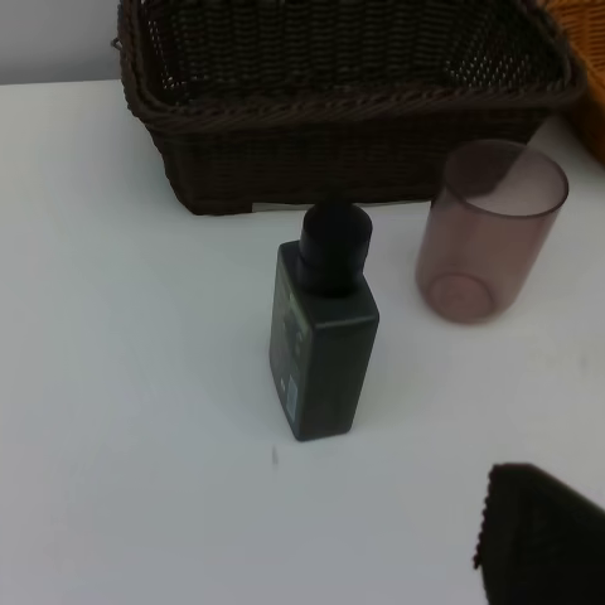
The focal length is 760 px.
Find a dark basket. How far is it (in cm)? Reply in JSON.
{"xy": [208, 69], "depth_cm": 64.1}
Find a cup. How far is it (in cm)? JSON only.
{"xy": [502, 195], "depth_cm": 45.8}
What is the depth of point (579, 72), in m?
0.48
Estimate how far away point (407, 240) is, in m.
0.54
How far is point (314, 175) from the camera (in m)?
0.53
